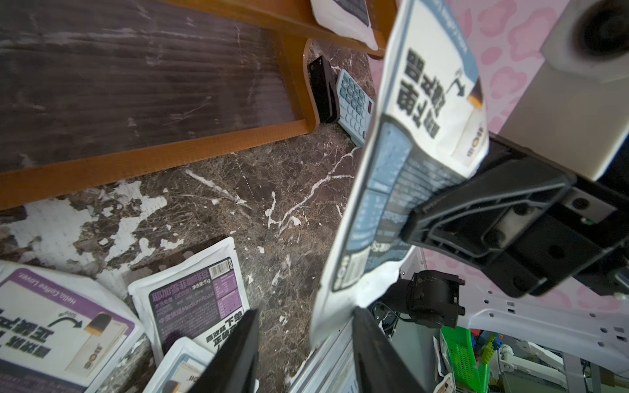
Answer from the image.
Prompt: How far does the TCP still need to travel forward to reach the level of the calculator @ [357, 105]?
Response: 0.426 metres

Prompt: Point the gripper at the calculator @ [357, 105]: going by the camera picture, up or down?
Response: up

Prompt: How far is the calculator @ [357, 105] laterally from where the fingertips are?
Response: 0.104 metres right

